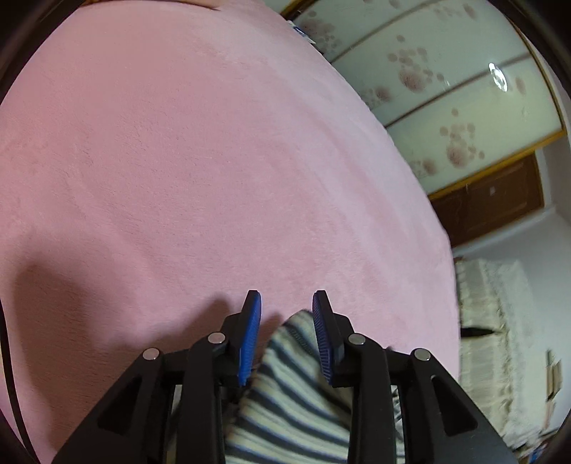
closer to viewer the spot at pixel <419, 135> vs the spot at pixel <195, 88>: The spot at pixel <195, 88>.
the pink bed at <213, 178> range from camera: 142 mm.
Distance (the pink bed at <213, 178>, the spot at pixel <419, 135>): 1852 mm.
